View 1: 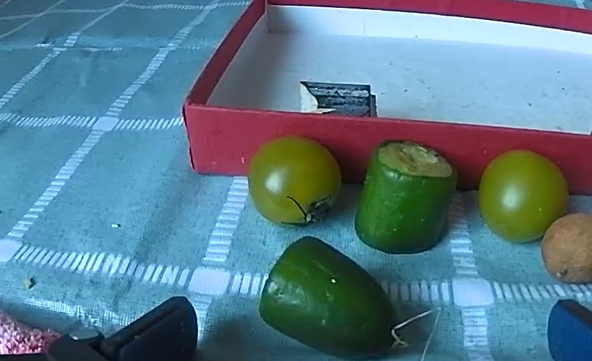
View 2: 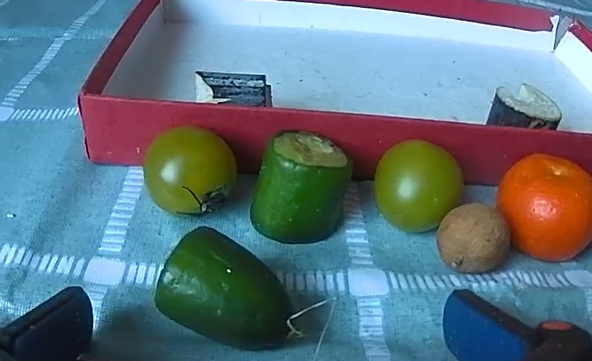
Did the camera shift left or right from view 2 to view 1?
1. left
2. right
1
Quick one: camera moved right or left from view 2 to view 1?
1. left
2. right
1
